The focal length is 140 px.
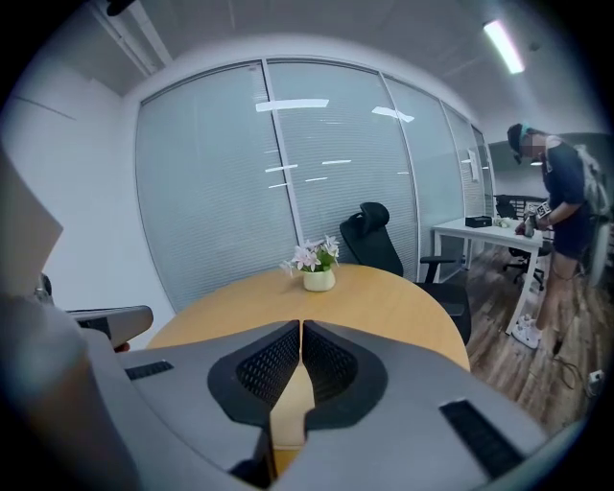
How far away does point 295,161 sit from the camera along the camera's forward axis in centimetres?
82.7

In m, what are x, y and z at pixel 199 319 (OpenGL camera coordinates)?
(-0.415, -0.276, -0.451)

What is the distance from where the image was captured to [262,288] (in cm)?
65.8

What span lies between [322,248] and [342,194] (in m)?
0.561

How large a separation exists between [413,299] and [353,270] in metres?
0.316

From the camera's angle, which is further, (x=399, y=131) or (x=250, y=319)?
(x=399, y=131)

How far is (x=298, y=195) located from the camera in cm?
87.3

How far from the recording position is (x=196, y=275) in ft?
2.711

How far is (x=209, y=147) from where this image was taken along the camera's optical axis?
0.699 meters

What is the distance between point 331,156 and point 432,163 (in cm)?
111.4

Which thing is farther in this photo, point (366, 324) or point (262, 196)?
point (262, 196)

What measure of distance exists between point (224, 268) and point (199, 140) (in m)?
0.860

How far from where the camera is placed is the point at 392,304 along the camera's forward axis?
37.2 centimetres

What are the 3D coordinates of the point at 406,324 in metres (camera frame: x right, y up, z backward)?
(0.241, -0.185, -0.287)

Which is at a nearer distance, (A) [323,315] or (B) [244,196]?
(A) [323,315]

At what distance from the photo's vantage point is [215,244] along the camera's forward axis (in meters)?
0.823

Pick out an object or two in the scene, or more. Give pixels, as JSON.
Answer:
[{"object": "person", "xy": [561, 220]}]

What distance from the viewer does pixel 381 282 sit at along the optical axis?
501mm
